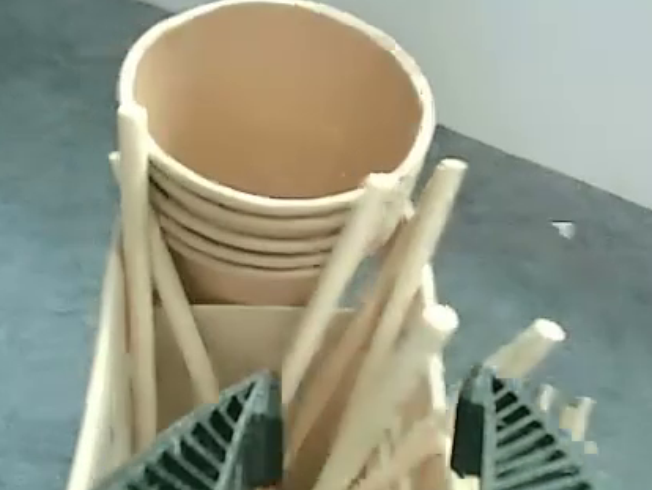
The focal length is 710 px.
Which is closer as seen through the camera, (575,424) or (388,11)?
(575,424)

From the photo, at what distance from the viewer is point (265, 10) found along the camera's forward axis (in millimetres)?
200

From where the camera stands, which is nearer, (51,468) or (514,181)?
(51,468)

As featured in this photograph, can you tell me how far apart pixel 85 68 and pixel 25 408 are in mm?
252

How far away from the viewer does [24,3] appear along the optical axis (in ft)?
1.74

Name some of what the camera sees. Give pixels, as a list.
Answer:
- cups [274, 111]
- basket [101, 394]
- chopsticks [367, 331]

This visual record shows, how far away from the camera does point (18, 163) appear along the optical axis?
420 mm

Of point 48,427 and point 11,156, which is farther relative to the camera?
point 11,156

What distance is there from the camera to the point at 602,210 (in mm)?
404

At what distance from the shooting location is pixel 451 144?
0.44 meters

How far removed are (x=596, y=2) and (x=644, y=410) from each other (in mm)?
197

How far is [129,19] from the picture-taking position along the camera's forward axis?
517mm

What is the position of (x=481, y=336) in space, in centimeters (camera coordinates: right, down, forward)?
(7.6, 4.5, 34.6)

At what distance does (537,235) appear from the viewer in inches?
15.37

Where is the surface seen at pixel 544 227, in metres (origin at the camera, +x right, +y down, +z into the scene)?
(0.122, -0.010, 0.394)

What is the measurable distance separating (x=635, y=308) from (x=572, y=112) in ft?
0.37

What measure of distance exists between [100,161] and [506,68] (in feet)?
0.79

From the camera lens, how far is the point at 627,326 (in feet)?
1.16
